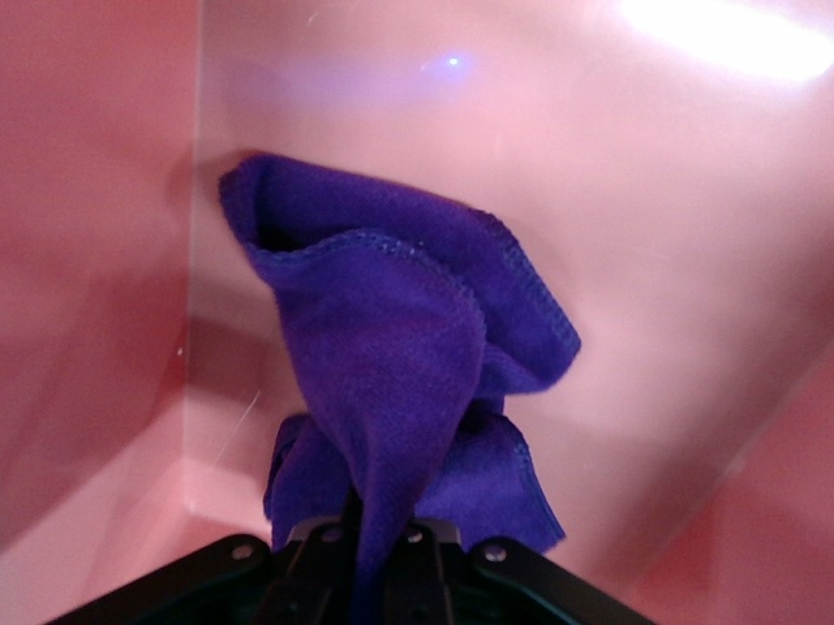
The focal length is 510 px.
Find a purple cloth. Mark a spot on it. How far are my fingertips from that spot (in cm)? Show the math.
Where the fingertips would meet: pixel (387, 498), depth ≈ 16.4 cm
Purple cloth: pixel (404, 352), depth ≈ 13.0 cm
Ahead = object depth − fingertip depth = 13.0 − 16.4 = -3.4 cm
Right of the fingertips ≈ 0.7 cm
Down from the fingertips ≈ -5.0 cm
Distance = √(ahead² + right² + down²) = √((-3.4)² + 0.7² + (-5.0)²) = 6.1 cm
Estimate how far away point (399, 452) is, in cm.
11.8
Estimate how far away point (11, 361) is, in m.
0.109
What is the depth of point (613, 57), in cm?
13.0
